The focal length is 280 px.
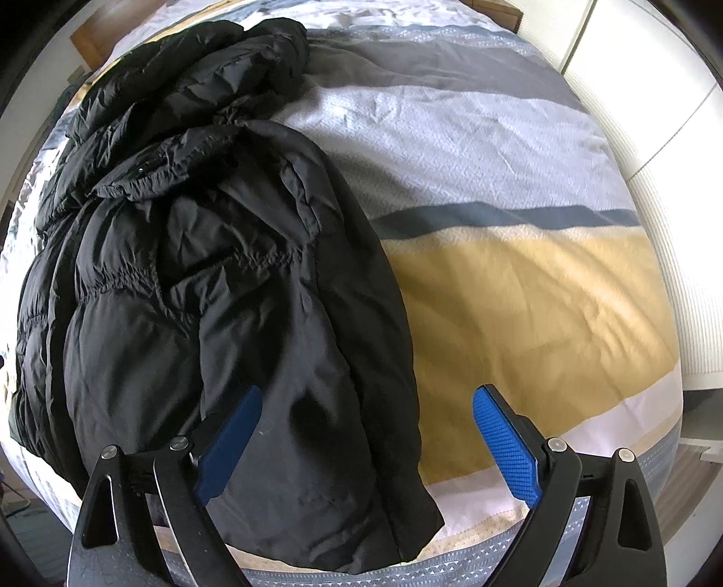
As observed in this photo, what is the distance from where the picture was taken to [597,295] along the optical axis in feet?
0.626

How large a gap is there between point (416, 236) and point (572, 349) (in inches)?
6.15

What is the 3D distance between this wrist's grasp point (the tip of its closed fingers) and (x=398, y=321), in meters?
0.035

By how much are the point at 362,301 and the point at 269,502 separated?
10.8 cm

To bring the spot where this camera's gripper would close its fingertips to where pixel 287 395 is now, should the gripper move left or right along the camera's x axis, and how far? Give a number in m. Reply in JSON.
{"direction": "left", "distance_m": 0.040}

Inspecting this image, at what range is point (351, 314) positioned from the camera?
12.9cm

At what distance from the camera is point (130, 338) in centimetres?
13.3

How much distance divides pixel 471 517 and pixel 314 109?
0.386m

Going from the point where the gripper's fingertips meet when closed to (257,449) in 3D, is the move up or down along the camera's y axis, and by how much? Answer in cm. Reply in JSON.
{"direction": "down", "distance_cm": 3.2}

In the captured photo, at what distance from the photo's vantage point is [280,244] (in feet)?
0.570

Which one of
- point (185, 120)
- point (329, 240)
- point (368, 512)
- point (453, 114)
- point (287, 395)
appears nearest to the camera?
point (368, 512)

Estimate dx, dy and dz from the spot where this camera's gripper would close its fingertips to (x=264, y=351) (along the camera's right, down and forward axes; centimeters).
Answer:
(-5.9, -1.3, 1.7)

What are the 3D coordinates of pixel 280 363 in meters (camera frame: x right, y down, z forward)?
(-0.048, 0.030, 0.145)

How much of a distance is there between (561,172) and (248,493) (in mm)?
374

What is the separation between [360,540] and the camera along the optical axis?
0.290 ft

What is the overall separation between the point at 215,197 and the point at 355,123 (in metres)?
0.143

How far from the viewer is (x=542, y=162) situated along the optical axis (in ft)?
0.722

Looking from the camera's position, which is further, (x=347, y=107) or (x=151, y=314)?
(x=347, y=107)

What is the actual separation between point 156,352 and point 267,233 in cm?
10.8

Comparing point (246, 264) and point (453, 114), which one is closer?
point (246, 264)

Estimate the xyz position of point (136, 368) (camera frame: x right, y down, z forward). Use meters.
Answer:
(-0.149, 0.038, 0.130)

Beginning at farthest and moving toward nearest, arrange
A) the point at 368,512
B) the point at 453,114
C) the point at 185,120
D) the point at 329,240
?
the point at 453,114, the point at 185,120, the point at 329,240, the point at 368,512

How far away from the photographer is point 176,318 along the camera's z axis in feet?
0.483

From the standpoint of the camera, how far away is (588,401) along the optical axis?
6.53 inches

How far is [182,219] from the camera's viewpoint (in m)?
0.167

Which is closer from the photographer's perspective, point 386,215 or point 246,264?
point 246,264

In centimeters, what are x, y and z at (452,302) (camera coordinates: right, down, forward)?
(5.8, -0.4, 18.5)
